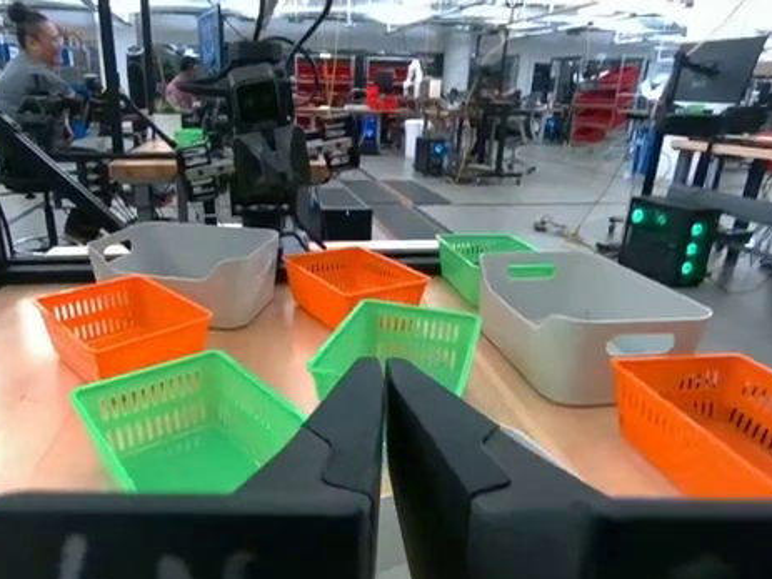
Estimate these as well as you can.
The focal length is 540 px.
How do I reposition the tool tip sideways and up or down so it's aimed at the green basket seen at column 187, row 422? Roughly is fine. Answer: left by 12 cm, down by 18 cm
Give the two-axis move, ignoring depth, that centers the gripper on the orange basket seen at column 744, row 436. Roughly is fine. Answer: right by 31 cm, down by 19 cm
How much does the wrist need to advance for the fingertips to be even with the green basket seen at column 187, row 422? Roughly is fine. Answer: 26 cm
